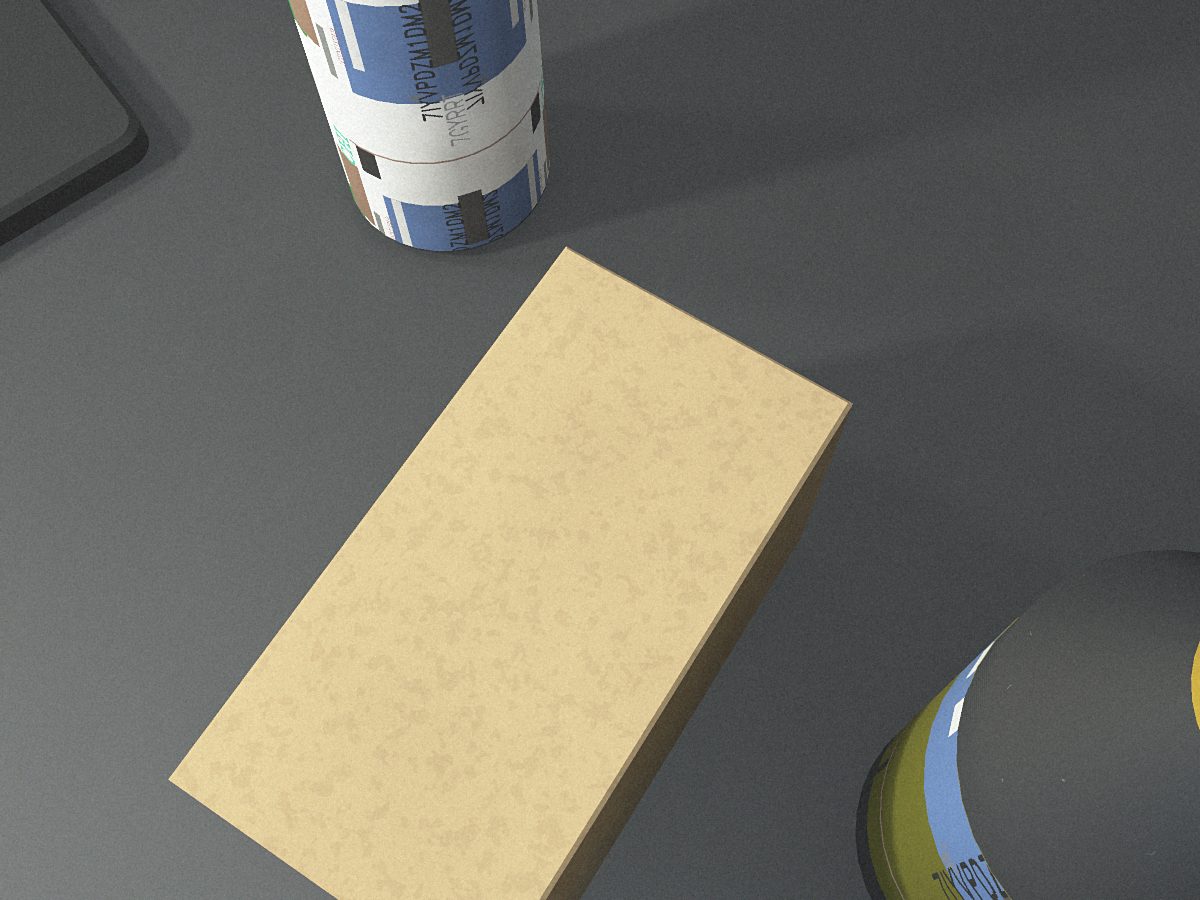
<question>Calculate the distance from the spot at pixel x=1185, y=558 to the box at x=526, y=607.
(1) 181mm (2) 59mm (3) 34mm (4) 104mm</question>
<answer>(4)</answer>
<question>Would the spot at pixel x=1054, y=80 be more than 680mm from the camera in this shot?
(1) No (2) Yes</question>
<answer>(1)</answer>
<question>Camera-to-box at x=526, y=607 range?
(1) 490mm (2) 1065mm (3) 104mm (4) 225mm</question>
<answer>(4)</answer>
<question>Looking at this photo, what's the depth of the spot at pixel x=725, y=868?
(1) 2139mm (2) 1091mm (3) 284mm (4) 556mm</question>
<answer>(3)</answer>
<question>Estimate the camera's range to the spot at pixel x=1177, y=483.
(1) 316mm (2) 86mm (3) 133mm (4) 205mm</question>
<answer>(1)</answer>
